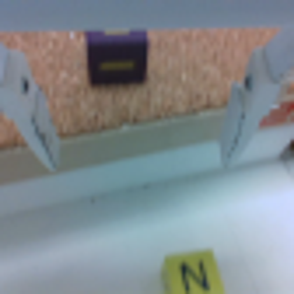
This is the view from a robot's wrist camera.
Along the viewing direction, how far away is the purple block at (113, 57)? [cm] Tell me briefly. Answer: 20.9 cm, roughly.
